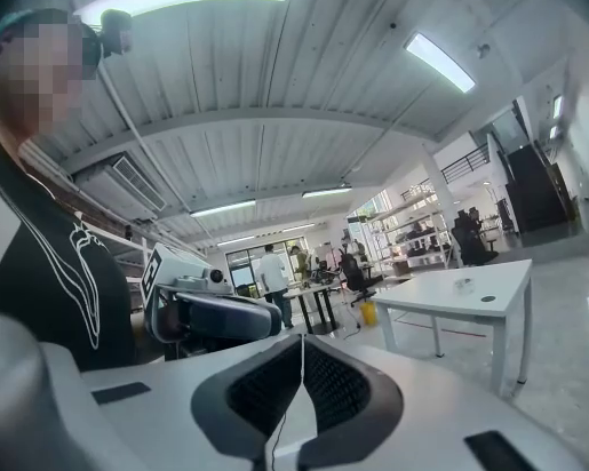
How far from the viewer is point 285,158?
2800 millimetres

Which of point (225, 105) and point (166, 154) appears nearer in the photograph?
point (225, 105)

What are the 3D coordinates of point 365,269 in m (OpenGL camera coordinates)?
(1.645, -0.774, -3.751)

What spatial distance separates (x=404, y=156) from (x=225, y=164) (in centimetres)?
377.7

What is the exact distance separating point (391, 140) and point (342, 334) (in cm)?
351.0

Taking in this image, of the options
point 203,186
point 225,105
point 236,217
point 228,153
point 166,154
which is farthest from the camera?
point 236,217

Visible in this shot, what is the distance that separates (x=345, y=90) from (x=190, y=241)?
504.0cm

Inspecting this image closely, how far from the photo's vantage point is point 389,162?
3.660 m

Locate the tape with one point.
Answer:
(463, 286)

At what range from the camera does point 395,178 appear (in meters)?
4.120

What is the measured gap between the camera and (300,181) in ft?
12.110

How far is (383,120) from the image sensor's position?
224.6 cm

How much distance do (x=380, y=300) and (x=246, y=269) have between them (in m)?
4.559

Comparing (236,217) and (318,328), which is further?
(236,217)

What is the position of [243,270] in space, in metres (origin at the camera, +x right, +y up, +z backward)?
(-1.544, -1.026, -4.994)

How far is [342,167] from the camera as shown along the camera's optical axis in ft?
11.566

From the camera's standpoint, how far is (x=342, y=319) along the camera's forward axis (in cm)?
281.8

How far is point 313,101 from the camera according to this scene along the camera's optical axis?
5.880ft
